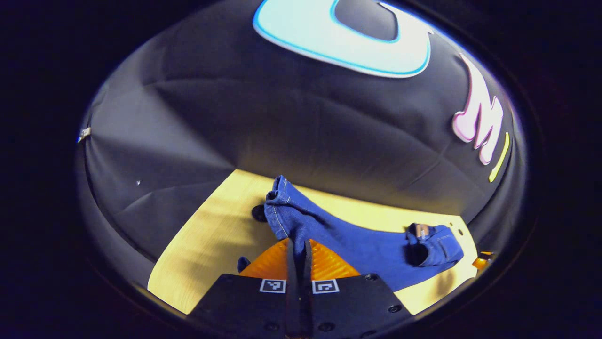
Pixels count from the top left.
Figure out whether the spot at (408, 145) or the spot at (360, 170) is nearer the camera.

The spot at (408, 145)

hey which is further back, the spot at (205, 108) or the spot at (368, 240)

The spot at (368, 240)

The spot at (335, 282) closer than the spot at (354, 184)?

Yes

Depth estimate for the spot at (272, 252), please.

11 cm

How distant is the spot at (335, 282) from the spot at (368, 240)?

29 cm

